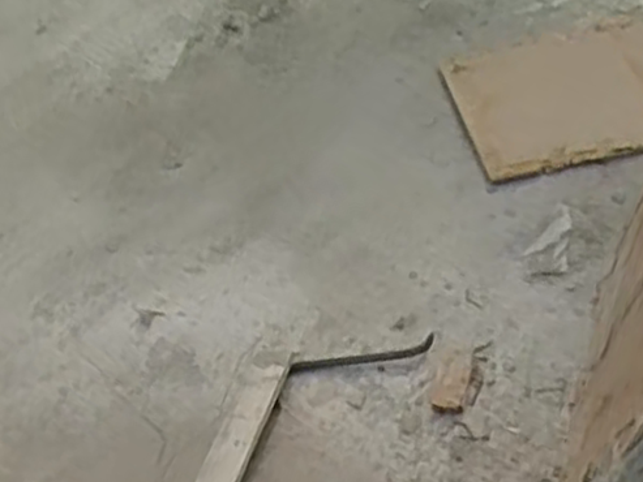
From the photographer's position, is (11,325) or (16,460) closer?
(16,460)

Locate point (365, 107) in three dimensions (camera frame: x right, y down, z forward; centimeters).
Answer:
(9.7, -29.2, 203.7)

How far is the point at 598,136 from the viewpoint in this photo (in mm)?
1898

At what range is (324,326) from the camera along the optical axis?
173.2 cm

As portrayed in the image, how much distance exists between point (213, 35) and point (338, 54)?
334mm

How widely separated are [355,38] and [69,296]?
2.997ft

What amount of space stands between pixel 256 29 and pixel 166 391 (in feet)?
3.30

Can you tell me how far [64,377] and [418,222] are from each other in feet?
2.46

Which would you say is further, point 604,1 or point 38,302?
point 604,1

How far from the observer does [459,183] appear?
187.9 centimetres

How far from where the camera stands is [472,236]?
180.5cm

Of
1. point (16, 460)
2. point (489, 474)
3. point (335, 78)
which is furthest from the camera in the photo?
point (335, 78)

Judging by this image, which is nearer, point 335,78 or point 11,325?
point 11,325

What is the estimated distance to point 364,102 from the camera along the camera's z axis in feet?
6.74

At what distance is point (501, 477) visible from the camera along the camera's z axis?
4.927 feet

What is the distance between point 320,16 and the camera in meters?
2.31

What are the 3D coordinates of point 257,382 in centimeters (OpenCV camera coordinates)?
(-11.4, 25.1, 162.7)

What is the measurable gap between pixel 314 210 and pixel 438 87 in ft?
1.37

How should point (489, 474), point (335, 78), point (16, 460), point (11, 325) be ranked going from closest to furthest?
point (489, 474), point (16, 460), point (11, 325), point (335, 78)

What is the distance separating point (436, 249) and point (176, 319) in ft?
1.72

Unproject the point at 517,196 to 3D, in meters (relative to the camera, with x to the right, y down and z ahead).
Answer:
(0.392, -0.090, 1.852)

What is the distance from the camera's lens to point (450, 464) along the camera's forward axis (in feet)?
5.04

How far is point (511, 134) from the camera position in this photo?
6.309ft
